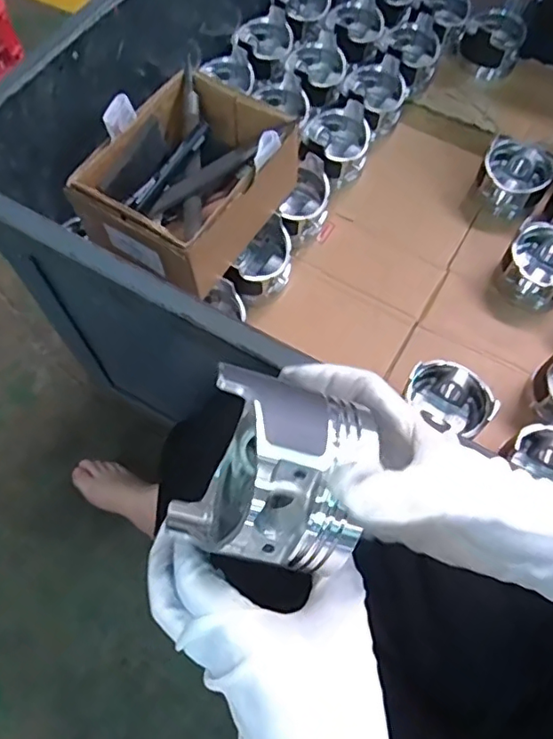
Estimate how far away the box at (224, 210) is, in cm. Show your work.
Edges: (253, 97), (122, 258)
Physical span ≈ 21.9 cm
Apparent span = √((253 − 122)² + (258 − 97)²) = 208 px
Focal length ≈ 570 px
Depth = focal length × physical span / apparent span = 570 × 21.9 / 208 = 60.0 cm
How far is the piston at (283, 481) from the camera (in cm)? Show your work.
Edges: (173, 500), (347, 559)
Physical span ≈ 8.8 cm
Apparent span = √((347 − 173)² + (559 − 500)²) = 184 px
Depth = focal length × physical span / apparent span = 570 × 8.8 / 184 = 27.3 cm
